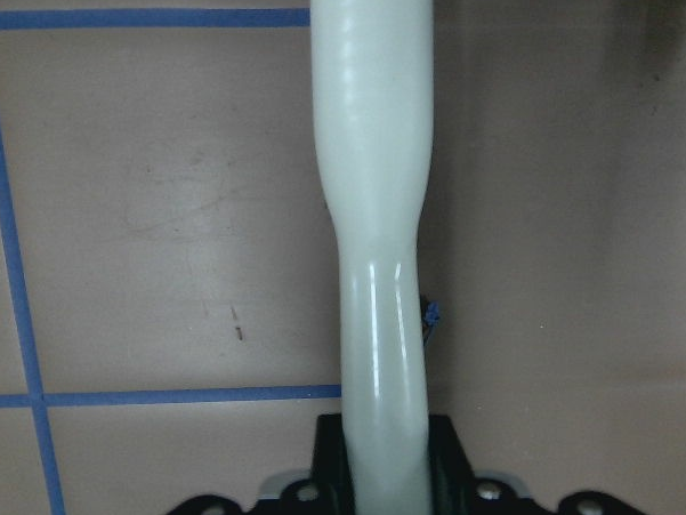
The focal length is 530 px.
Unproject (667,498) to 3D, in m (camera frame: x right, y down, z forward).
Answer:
(0.247, 0.184, 0.398)

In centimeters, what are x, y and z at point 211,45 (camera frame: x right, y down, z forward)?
(-7.7, -12.4, 31.0)

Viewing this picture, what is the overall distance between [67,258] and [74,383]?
3.43 inches

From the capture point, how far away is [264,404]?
369 millimetres

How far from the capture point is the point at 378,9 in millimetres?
144

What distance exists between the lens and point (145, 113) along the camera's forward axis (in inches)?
12.53

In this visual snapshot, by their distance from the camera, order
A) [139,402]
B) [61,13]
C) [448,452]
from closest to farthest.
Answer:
[448,452]
[61,13]
[139,402]

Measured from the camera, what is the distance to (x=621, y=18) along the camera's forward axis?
31.3cm

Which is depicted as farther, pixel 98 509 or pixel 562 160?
pixel 98 509

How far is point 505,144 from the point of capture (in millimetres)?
329

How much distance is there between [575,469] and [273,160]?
1.023ft

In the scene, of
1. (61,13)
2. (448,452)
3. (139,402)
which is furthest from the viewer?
(139,402)

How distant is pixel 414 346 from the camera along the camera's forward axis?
0.469ft

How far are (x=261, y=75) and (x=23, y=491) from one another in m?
0.335

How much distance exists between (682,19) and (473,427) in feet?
0.965

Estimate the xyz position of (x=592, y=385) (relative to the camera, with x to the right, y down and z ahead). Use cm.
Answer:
(17.7, 9.1, 37.2)

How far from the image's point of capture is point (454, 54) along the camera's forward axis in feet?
1.034

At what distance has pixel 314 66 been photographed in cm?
15.6

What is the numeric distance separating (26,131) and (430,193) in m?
0.248

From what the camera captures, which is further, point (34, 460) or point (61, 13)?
point (34, 460)

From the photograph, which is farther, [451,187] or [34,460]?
[34,460]

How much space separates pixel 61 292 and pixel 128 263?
1.92 inches

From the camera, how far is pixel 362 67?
0.476 ft
